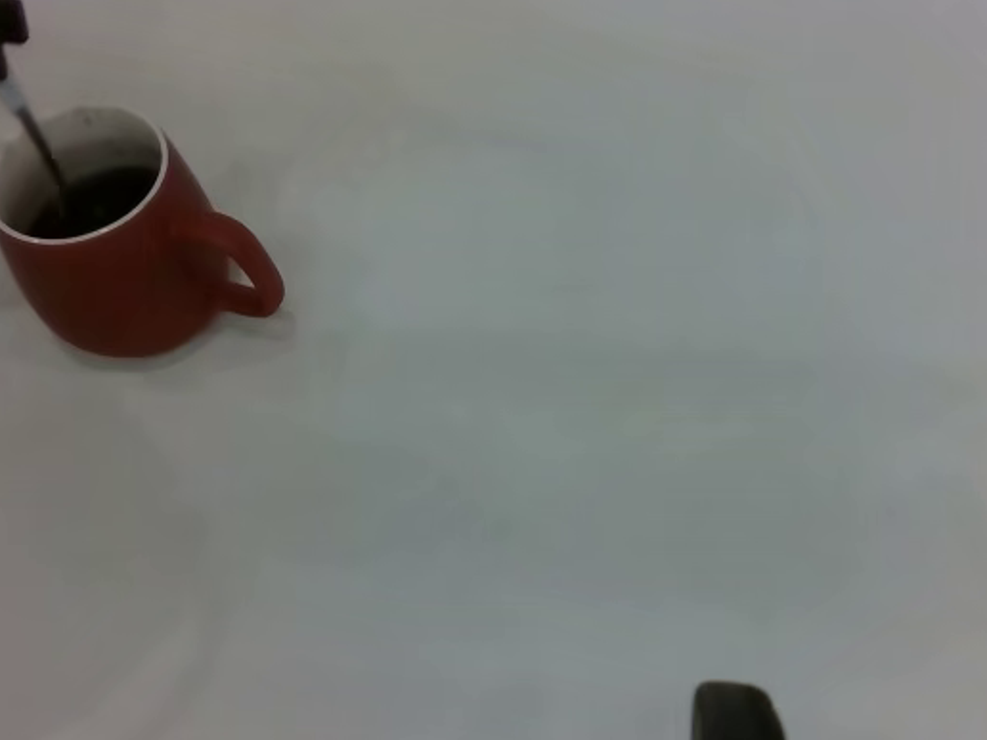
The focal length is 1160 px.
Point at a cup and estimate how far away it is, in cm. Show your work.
Location: (131, 289)
Opposite edges: (40, 317), (195, 181)
Size in pixels = √((195 − 40)² + (317 − 181)²) = 206 px
Real size ≈ 9.9 cm
Depth = focal length × real size ÷ size in pixels = 1160 × 9.9 ÷ 206 = 55.7 cm
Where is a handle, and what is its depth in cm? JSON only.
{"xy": [217, 232], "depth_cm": 53.0}
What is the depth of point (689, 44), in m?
0.673
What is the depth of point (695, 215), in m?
0.616
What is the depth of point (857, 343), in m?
0.576
